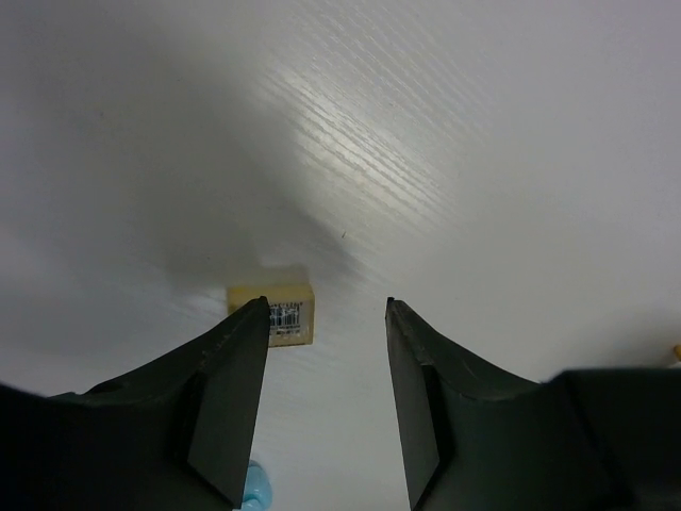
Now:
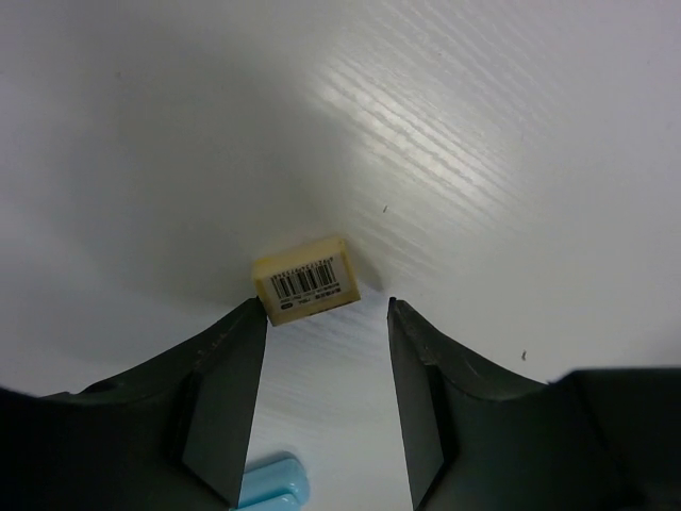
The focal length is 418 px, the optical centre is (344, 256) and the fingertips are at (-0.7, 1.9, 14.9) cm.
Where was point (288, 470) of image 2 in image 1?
[253, 476]
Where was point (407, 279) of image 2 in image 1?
[361, 296]
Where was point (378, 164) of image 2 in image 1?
[338, 196]
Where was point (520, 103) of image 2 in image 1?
[458, 146]
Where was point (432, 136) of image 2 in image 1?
[384, 173]
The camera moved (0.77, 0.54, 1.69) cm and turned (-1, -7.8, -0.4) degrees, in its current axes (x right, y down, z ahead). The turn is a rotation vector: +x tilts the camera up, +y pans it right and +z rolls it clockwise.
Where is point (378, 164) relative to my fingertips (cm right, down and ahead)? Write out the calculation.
Match in image 1: (338, 196)
Lens distortion: small
Corrected for the turn = (338, 196) rotated by (1, 7.8, 0.4) degrees = (396, 188)
Shift in y = 188 - 164 = 24 px
Pixels from centre = 188 - 256 = -68 px
Depth = (focal length * move down - pixels from centre * move ahead) / shift = (418 * 0.54 - (-68) * 1.69) / 24 = (225.72 - (-114.92)) / 24 = 340.64 / 24 = 14.2 cm
Right of the camera = (x - centre x) * depth / focal length = (378 - 344) * 14.2 / 418 = 1.2 cm
Down from the camera = (y - centre y) * depth / focal length = (164 - 256) * 14.2 / 418 = -3.1 cm
Offset = (right, down, depth) - fingertips = (1.2, -3.1, 14.2) - (-0.7, 1.9, 14.9) = (1.9, -5.0, -0.7) cm
If I closed now, would that point be between the fingertips? no
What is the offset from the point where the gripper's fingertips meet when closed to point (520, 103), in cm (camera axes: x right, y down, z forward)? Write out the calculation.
Match in image 1: (458, 146)
Lens distortion: small
Corrected for the turn = (458, 146) rotated by (1, 7.8, 0.4) degrees = (524, 134)
Shift in y = 134 - 103 = 31 px
Pixels from centre = 134 - 256 = -122 px
Depth = (focal length * move down - pixels from centre * move ahead) / shift = (418 * 0.54 - (-122) * 1.69) / 31 = (225.72 - (-206.18)) / 31 = 431.9 / 31 = 13.9 cm
Right of the camera = (x - centre x) * depth / focal length = (520 - 344) * 13.9 / 418 = 5.9 cm
Down from the camera = (y - centre y) * depth / focal length = (103 - 256) * 13.9 / 418 = -5.1 cm
Offset = (right, down, depth) - fingertips = (5.9, -5.1, 13.9) - (-0.7, 1.9, 14.9) = (6.6, -7.0, -1.0) cm
If I closed now, would that point be between the fingertips? no
